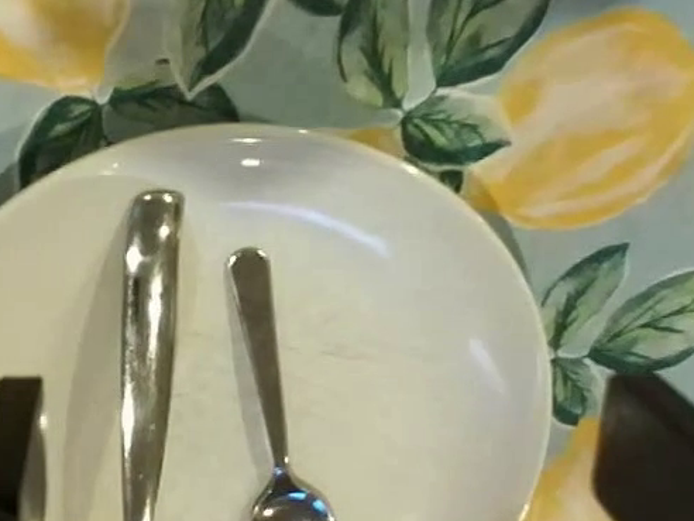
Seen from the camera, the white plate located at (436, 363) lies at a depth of 34.9 cm.
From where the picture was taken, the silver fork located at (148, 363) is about 32.0 cm away.
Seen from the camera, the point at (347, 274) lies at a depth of 32.9 cm.
